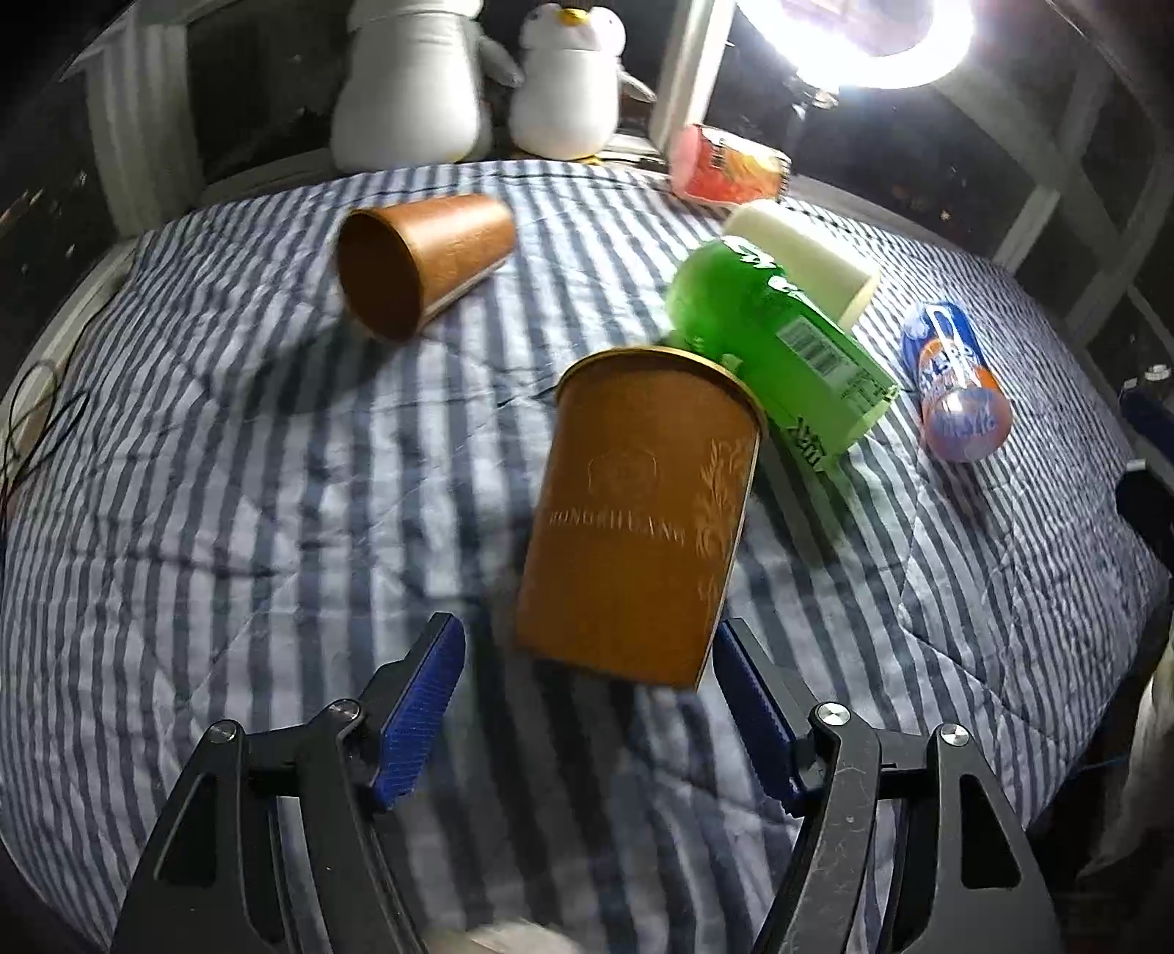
**Imagine someone sliding the blue-orange can located at [954, 382] over to the brown paper cup located at [639, 514]. Right or left, in the image?**
Left

**The brown paper cup located at [639, 514] stays where it is. Does the red snack bag located at [727, 166] need to move up or down in the image to get there?**
Down

**Across the image, toward the red snack bag located at [727, 166], which way does the blue-orange can located at [954, 382] need to go? Left or right?**
Left

**Would moving the white cylinder located at [804, 261] left or right bring it to the horizontal centre of the image?**
Left

**What 3D move in camera directions (left/right, up/down, forward/back) takes the green bottle located at [778, 346] to the position of the brown paper cup located at [639, 514]? (Unit: inches)**
Left: 2.9 inches, down: 2.9 inches and back: 2.8 inches

**Would carrying the blue-orange can located at [954, 382] to the red snack bag located at [727, 166] move it farther from the camera or closer to the camera?**
Farther

